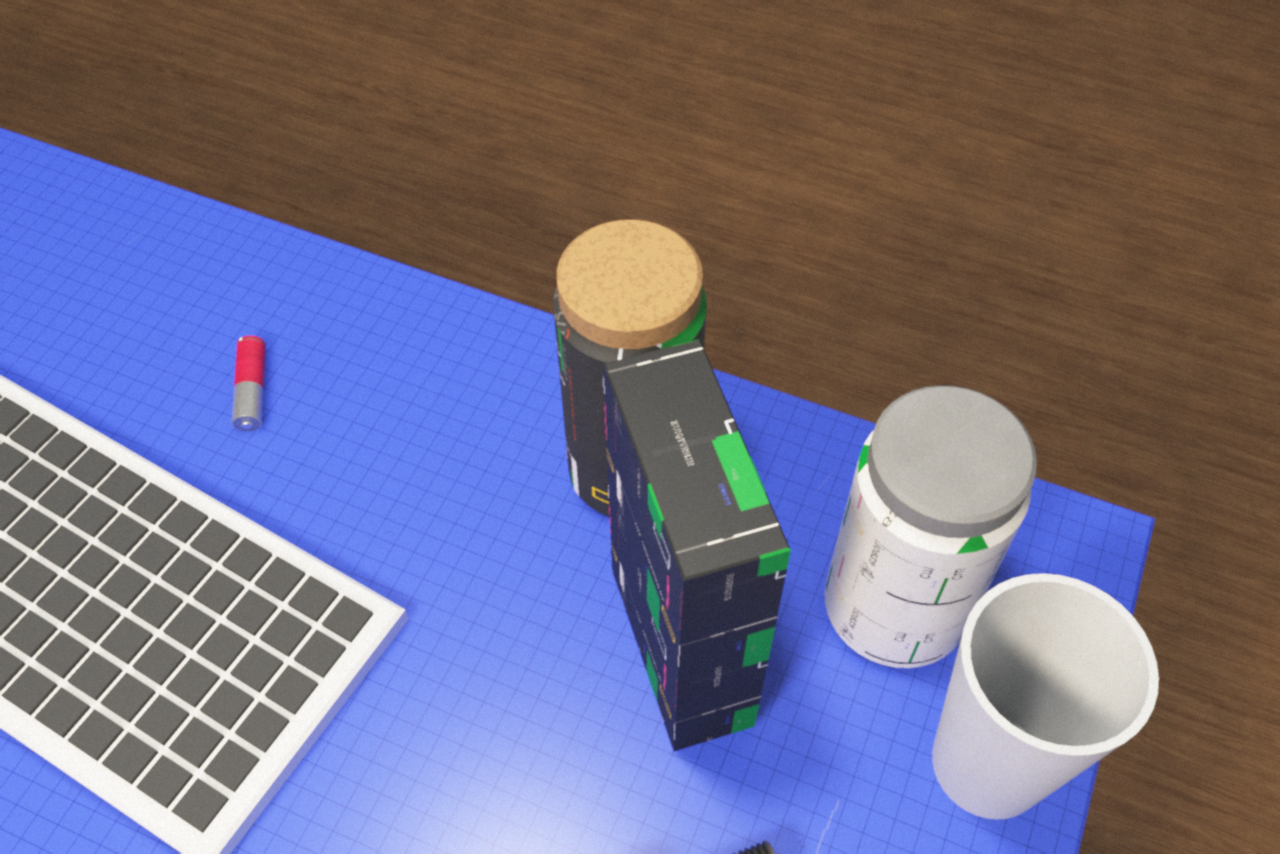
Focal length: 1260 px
Input: depth of the box near (691, 541)
A. 24.9cm B. 40.7cm C. 66.4cm D. 15.3cm
Output: B. 40.7cm
Input: Quick one: depth of the jar near (927, 523)?
A. 45.2cm B. 94.7cm
Output: A. 45.2cm
Input: How much distance separates the camera from point (1063, 595)?
A. 21.6cm B. 46.3cm C. 10.1cm D. 99.3cm
Output: B. 46.3cm
Input: What's the range from the camera to the battery near (248, 384)?
A. 15.2cm B. 7.5cm C. 62.3cm D. 30.7cm
Output: C. 62.3cm
Input: What's the as-the-crow-flies distance from the battery near (248, 384) to the jar near (927, 523)?
A. 34.7cm B. 7.2cm C. 76.0cm D. 15.8cm
Output: A. 34.7cm
Input: Using depth, how far is the cup near (1045, 688) from the box near (691, 541)?
A. 27.7cm B. 19.1cm
Output: B. 19.1cm
Input: Camera-to-point (70, 542) range?
A. 110.3cm B. 15.3cm C. 57.1cm D. 29.5cm
Output: C. 57.1cm
